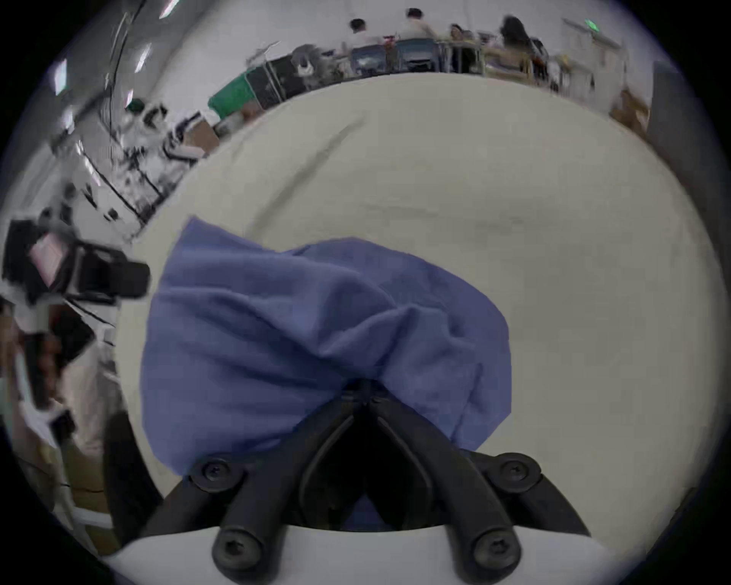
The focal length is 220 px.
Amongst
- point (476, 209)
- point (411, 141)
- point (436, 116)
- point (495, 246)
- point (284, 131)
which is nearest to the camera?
point (495, 246)

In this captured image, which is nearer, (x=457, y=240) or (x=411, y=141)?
(x=457, y=240)

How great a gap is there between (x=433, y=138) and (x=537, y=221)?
18.8 cm

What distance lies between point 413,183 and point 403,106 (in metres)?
0.324

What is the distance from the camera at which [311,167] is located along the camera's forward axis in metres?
0.268

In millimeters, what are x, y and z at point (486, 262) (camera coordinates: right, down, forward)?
(86, -21, 138)

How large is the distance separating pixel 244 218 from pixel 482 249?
0.280 metres

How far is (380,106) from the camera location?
1.214ft

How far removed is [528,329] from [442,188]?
146 mm

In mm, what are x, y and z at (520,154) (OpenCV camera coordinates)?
(198, -176, 192)

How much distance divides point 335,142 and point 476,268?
30.4cm

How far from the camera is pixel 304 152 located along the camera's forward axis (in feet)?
1.010

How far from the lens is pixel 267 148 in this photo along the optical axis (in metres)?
0.396

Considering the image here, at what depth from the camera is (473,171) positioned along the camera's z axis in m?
0.189

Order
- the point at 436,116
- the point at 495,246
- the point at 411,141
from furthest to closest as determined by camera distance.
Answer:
the point at 436,116
the point at 411,141
the point at 495,246

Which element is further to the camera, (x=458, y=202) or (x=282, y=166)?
(x=282, y=166)

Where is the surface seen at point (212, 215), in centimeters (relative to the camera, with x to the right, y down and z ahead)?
(-26.7, -13.5, 30.2)

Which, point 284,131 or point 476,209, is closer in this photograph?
point 476,209

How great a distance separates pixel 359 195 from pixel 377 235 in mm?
70

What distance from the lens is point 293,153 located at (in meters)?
0.321

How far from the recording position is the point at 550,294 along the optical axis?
0.113 meters

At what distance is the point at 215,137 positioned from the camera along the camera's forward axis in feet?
14.296

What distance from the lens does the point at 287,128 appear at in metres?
0.445
